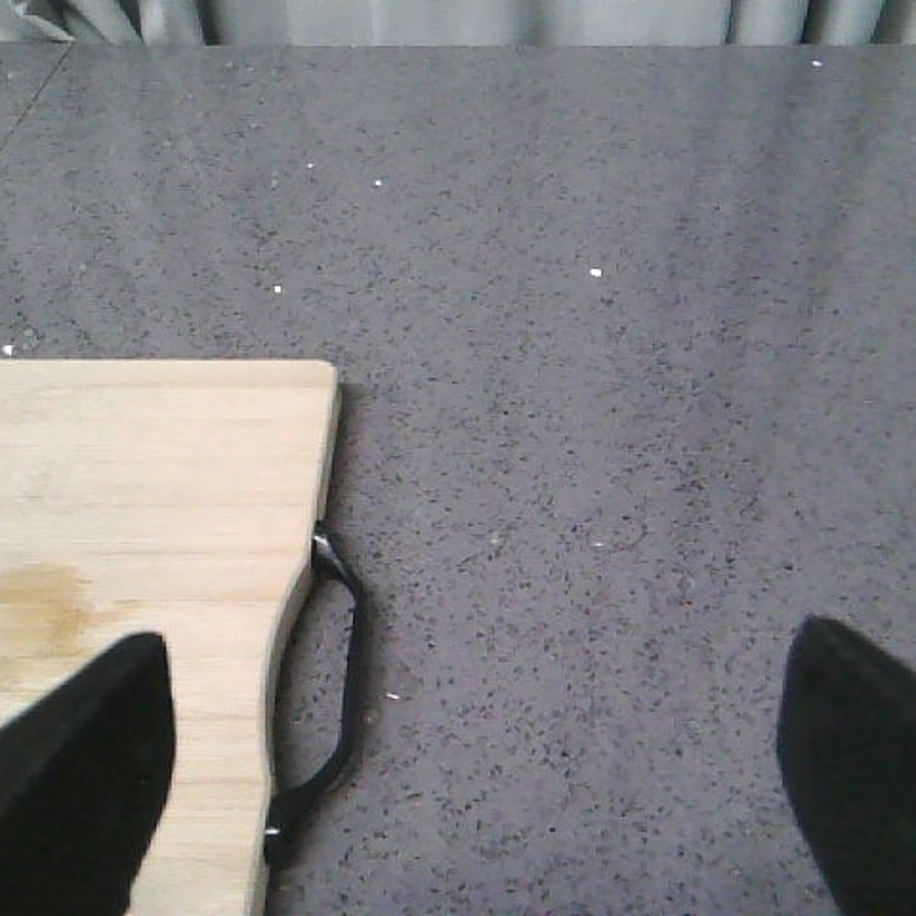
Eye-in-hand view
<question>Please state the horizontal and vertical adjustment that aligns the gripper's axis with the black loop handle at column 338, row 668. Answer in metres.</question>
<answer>0.048 to the left, then 0.109 down</answer>
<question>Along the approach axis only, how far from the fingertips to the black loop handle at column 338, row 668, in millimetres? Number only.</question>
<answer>165</answer>
